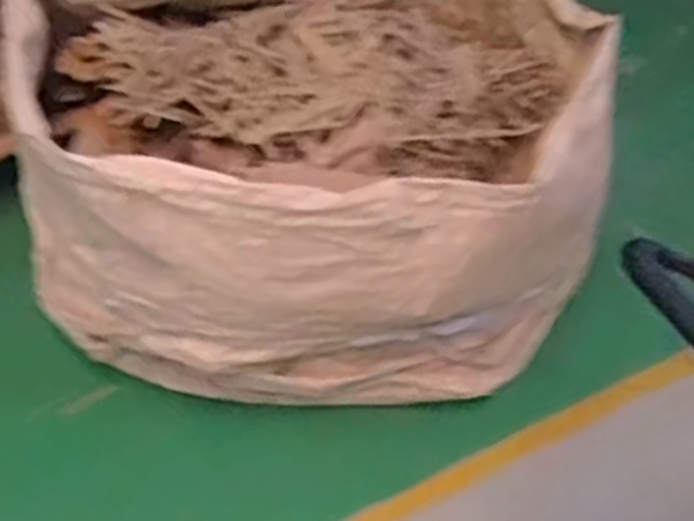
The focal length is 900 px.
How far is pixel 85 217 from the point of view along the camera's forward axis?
1.444m

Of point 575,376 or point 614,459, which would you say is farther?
point 575,376

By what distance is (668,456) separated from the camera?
159.0 cm

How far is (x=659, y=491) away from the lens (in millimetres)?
1616

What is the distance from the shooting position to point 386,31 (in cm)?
173.3

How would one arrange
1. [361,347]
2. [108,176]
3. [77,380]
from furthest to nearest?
1. [77,380]
2. [361,347]
3. [108,176]

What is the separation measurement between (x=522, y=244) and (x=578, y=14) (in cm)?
59.4

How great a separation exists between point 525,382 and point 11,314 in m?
1.279

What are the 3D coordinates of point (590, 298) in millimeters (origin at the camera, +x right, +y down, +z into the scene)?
(482, 75, 1828)

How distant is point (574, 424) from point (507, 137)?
549mm

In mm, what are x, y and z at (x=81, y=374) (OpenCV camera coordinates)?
(-691, 297, 2294)

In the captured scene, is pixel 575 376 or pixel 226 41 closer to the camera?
pixel 226 41

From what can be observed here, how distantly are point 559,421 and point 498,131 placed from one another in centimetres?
55.7

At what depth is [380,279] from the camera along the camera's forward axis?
155.1 cm

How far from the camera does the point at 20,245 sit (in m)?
2.160

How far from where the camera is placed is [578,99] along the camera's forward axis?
5.590ft

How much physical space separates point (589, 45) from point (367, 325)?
2.659ft

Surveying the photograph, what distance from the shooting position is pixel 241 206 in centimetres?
137.3

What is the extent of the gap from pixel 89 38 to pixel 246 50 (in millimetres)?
320

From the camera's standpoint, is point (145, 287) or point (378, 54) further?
point (378, 54)

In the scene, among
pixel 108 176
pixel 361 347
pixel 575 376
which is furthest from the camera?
pixel 575 376

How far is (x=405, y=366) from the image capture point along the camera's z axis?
1.753 meters

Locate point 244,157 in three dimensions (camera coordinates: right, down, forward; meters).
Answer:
(-0.178, -0.178, 1.538)
